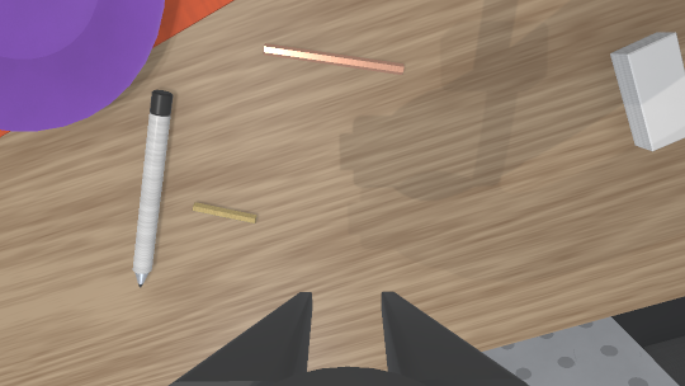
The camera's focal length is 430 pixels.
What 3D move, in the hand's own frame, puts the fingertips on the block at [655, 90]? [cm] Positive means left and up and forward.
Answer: -17.5, +6.4, +11.0
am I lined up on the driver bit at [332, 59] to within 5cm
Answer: No.
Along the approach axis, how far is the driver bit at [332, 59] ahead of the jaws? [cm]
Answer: 11.9
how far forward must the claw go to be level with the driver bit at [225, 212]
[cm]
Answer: 12.0
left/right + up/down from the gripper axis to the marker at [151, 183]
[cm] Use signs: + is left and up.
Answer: +11.9, +0.8
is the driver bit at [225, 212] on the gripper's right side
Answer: No.
